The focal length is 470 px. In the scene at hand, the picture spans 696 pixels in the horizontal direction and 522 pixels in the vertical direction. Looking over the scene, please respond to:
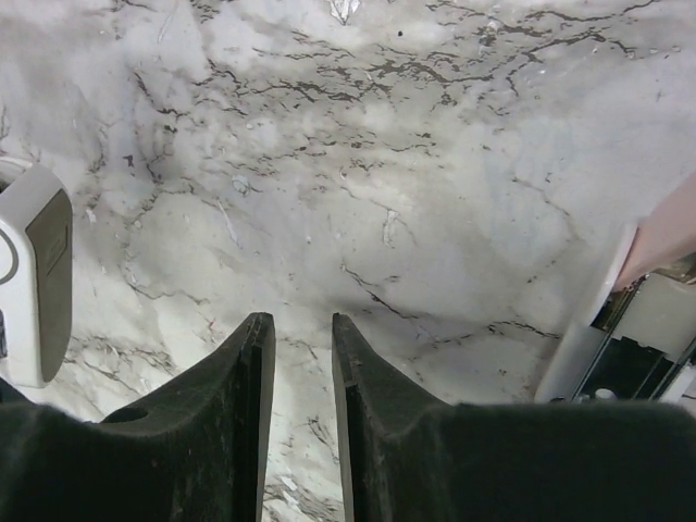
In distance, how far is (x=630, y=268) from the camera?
3.67 inches

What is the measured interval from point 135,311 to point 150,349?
0.069 feet

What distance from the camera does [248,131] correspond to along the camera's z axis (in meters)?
0.16

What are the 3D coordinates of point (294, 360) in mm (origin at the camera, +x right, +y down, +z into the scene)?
(-21, 39, 184)

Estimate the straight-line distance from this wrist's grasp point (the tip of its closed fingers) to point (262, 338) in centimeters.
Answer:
2.6

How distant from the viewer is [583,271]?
123mm

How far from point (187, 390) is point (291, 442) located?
5.09 inches

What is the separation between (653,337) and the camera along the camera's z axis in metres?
0.10

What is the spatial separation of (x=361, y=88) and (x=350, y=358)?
7.9cm

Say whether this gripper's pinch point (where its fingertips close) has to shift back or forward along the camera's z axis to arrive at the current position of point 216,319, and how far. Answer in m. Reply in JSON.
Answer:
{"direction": "forward", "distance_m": 0.051}

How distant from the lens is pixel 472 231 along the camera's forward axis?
13.4 centimetres

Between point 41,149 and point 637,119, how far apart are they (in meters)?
0.25

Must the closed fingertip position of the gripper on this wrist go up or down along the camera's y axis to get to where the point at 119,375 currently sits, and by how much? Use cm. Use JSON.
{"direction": "down", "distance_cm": 4.5}

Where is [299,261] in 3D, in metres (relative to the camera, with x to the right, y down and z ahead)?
(-0.017, 0.000, 0.168)

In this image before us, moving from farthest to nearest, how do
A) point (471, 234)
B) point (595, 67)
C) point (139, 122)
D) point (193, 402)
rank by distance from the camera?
1. point (139, 122)
2. point (471, 234)
3. point (595, 67)
4. point (193, 402)

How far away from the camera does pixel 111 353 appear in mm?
254

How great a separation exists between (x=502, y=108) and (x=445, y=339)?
6.9 centimetres

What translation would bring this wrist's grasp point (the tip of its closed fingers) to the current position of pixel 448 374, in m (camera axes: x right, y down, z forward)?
(0.047, 0.017, 0.004)

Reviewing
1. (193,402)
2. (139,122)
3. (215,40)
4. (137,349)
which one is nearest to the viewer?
(193,402)

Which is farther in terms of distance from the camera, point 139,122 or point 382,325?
point 139,122

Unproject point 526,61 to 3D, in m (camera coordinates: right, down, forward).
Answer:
(0.042, -0.047, 0.115)

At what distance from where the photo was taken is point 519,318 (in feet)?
0.44

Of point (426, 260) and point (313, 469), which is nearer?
point (426, 260)

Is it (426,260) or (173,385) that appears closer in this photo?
(173,385)

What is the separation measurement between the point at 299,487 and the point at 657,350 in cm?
15.9

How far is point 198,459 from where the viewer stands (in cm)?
6.2

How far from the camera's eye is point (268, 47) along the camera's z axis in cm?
14.7
